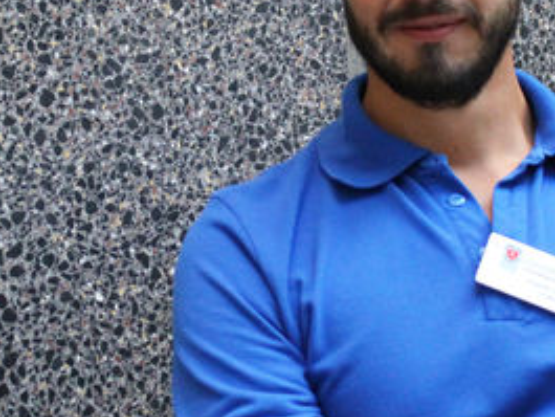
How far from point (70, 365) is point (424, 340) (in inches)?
16.9

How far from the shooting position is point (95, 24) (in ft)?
4.54

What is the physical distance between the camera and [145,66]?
4.63 ft

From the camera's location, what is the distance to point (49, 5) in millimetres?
1359

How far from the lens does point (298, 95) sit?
4.93 ft

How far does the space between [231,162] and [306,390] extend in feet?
1.42

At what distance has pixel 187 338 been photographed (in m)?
1.11

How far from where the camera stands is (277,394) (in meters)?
1.06

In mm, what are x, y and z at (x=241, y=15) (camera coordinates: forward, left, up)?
(1464, 37, 201)

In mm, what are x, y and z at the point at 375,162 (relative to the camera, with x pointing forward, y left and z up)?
(1174, -82, 38)

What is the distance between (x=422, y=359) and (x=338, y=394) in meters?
0.07

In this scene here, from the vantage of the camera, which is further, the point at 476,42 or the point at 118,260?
the point at 118,260

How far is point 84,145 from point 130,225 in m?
0.09

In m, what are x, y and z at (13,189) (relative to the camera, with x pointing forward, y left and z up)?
(1.34, 0.25, 0.02)

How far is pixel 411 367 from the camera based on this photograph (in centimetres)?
107

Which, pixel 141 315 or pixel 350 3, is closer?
pixel 350 3

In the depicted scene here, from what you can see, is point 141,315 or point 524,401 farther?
point 141,315

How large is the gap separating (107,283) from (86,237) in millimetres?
50

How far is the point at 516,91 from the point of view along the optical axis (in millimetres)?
1247

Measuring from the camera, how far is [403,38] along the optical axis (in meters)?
1.14

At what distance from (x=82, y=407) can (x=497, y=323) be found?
47cm
